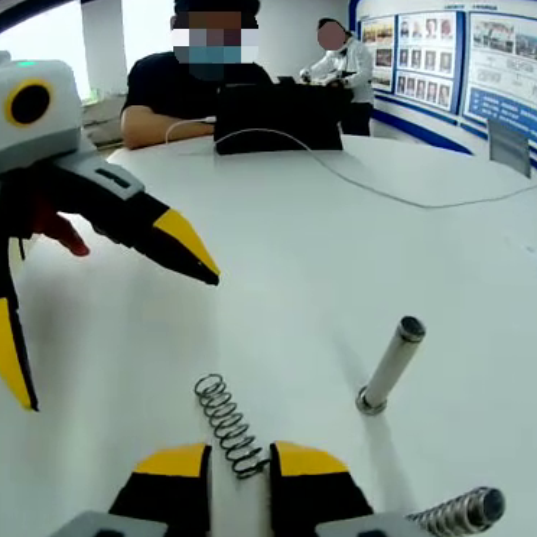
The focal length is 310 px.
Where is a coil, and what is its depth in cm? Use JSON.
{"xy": [228, 416], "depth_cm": 13.9}
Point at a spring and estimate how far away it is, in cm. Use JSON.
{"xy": [459, 513], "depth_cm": 6.0}
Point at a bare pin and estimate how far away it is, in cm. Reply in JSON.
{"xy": [393, 364], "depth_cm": 11.1}
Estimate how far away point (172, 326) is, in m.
0.185
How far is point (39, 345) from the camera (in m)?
0.173
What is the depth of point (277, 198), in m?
0.318
